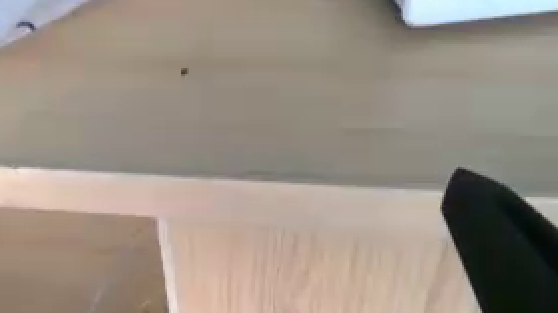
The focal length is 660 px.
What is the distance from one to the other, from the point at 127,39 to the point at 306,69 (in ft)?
0.24

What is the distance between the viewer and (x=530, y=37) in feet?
0.91

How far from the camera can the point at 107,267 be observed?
1040mm

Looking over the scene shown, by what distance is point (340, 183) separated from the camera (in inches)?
8.43

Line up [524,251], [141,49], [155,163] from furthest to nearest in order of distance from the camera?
[141,49], [155,163], [524,251]

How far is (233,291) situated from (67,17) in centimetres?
13.9

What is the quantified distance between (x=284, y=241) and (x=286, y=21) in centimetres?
10.1

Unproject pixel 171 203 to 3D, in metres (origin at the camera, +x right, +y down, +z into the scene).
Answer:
(-0.036, 0.016, 0.218)

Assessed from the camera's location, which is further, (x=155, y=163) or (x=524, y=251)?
(x=155, y=163)

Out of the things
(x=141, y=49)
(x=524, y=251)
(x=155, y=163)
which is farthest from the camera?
(x=141, y=49)

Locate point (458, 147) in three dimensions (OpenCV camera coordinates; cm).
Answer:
(5.6, -0.2, 22.9)

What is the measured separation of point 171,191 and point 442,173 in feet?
0.28

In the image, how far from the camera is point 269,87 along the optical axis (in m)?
0.25

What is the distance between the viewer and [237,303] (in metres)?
0.26

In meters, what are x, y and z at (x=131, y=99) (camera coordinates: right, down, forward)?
(-0.054, -0.021, 0.241)

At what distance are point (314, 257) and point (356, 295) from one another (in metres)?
0.03

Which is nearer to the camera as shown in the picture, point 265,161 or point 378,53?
point 265,161

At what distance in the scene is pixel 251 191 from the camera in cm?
21.5

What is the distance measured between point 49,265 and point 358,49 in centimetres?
90.7

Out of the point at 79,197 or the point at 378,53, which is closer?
the point at 79,197

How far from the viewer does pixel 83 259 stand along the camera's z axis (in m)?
1.03

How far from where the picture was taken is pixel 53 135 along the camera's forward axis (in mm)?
224

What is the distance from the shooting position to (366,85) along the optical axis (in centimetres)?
25.2
